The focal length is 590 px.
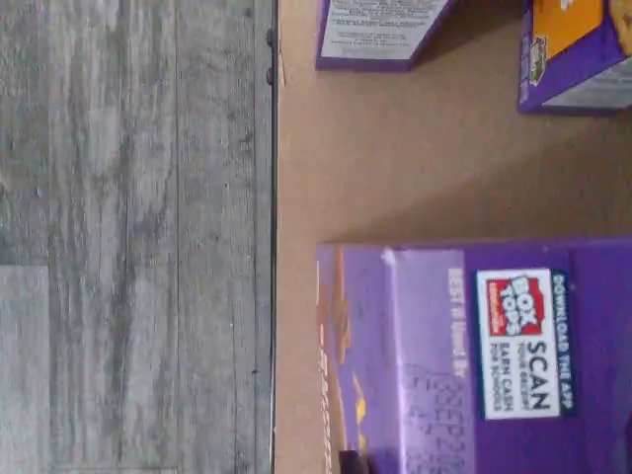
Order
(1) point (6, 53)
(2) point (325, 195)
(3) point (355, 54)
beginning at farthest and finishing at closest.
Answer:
(1) point (6, 53) > (2) point (325, 195) > (3) point (355, 54)

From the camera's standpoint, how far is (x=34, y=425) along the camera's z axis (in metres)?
0.361

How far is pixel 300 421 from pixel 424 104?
0.173 m

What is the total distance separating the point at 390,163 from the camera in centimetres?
30.3

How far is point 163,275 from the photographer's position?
0.365 m

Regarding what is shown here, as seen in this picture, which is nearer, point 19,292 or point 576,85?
point 576,85

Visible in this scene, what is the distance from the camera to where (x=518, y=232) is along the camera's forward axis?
30.7 centimetres

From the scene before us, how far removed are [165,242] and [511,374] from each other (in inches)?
11.61

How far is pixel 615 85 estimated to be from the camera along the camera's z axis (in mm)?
244

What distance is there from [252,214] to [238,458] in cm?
15.1

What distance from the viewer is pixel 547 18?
0.268 metres

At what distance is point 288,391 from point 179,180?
0.485ft

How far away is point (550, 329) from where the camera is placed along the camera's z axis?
10.1cm

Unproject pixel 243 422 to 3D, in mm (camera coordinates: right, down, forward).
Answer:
(-50, 108, 369)

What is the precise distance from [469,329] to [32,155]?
0.333 meters

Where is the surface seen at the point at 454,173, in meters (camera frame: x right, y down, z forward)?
(0.067, -0.038, 0.305)

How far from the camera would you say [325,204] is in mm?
302

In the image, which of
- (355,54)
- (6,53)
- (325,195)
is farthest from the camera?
(6,53)

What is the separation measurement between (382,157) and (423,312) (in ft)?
0.693

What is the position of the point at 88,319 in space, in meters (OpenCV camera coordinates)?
(-0.143, 0.043, 0.362)

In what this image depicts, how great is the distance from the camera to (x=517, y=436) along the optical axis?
0.099 metres

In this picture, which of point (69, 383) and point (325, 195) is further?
point (69, 383)
